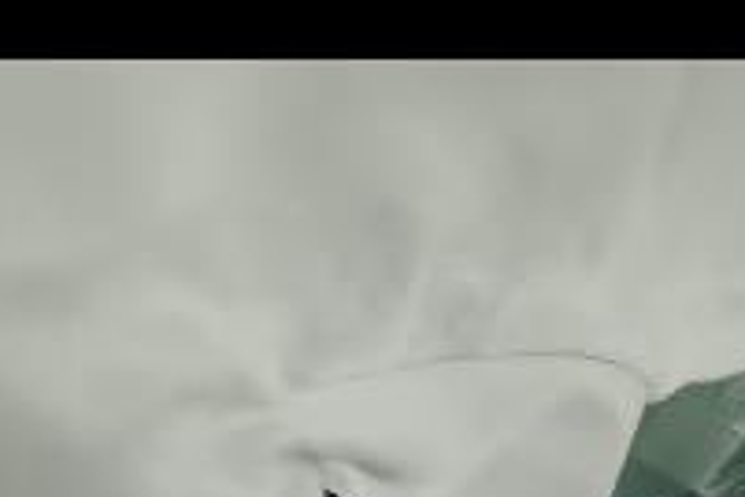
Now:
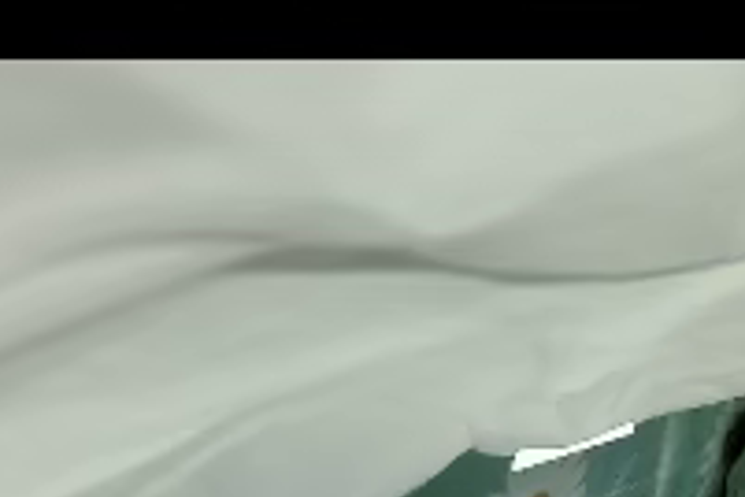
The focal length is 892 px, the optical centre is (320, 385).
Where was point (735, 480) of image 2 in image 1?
out of view
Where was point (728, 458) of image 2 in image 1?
out of view
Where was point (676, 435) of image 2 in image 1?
out of view
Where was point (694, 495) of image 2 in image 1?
out of view
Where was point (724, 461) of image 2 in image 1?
out of view
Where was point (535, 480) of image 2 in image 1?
out of view
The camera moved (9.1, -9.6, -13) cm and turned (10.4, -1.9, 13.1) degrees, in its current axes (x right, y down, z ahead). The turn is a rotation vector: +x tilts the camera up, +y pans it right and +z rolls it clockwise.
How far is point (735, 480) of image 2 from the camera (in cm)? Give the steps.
Match in image 1: out of view, so can't triangulate
Depth by eye ≈ 73.0 cm
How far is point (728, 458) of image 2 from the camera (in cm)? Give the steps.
Match in image 1: out of view, so can't triangulate
Depth by eye ≈ 70.9 cm
